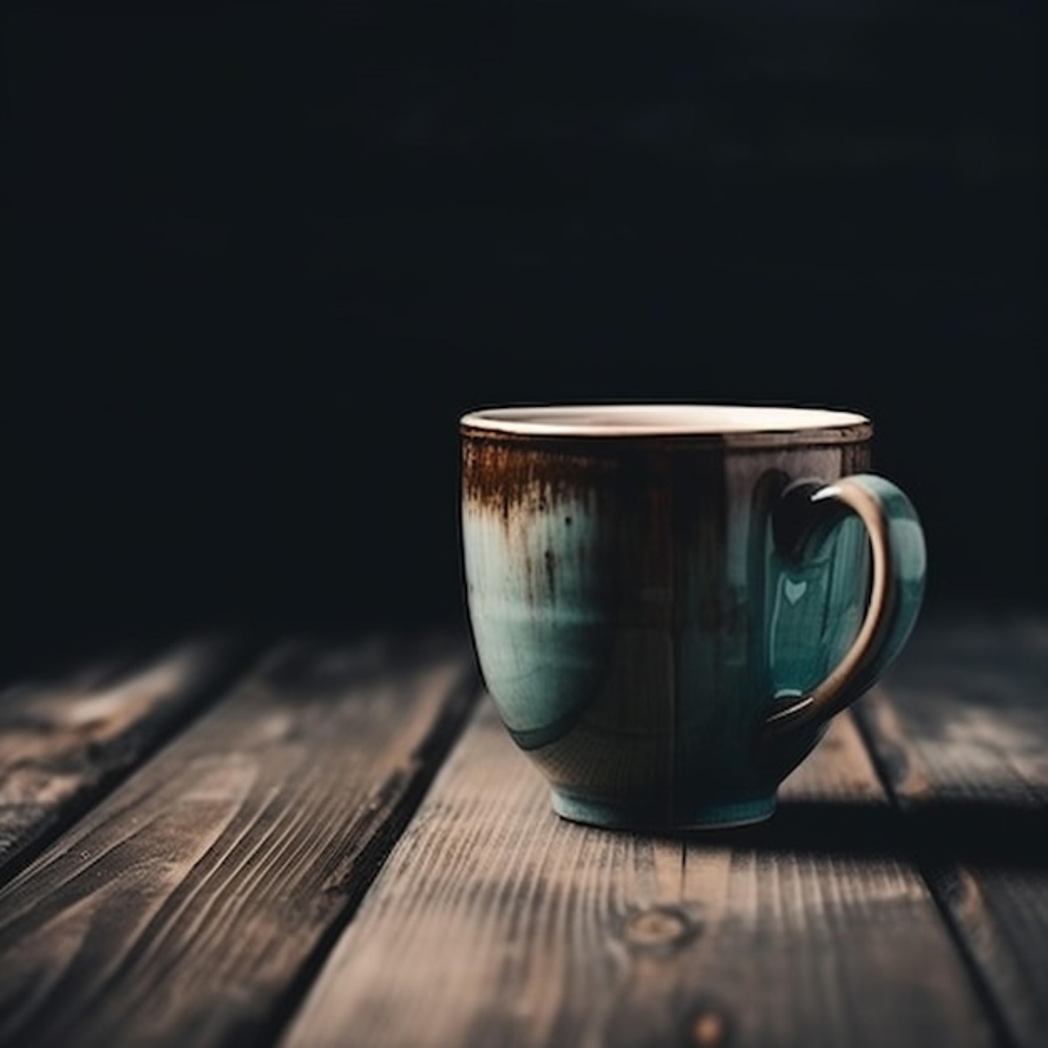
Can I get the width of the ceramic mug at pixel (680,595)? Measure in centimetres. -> 9.8 cm
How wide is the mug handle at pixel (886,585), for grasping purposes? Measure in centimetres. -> 3.3 cm
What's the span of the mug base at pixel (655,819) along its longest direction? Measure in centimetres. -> 4.8 cm
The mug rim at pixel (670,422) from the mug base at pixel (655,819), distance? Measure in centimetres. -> 10.5 cm
